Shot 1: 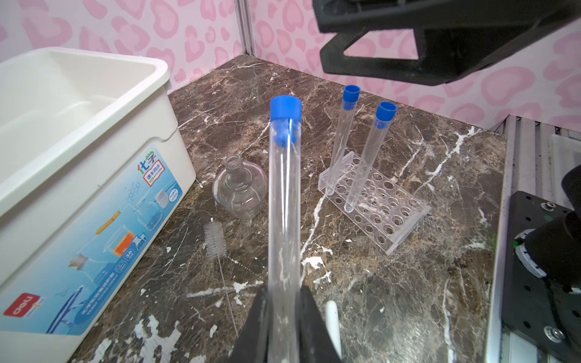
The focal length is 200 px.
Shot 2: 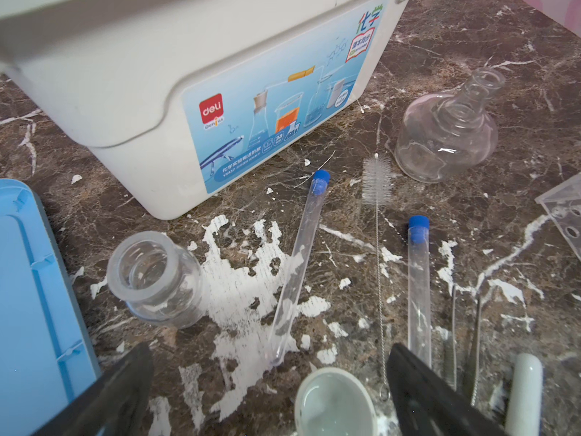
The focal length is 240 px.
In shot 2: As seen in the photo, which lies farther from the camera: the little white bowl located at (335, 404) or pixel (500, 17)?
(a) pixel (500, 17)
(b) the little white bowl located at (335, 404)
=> a
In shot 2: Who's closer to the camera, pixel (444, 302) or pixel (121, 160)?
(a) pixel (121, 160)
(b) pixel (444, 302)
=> a
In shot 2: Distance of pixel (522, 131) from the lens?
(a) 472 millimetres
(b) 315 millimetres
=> b
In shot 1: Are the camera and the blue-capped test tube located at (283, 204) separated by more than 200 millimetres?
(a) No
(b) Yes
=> a
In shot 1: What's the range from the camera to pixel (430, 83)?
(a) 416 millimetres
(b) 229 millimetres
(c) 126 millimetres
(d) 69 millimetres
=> c
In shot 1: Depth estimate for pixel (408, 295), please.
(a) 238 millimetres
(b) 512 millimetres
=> a
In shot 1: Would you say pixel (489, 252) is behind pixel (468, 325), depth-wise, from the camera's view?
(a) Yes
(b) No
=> a
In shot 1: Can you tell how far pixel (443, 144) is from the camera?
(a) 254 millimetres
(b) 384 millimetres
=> b
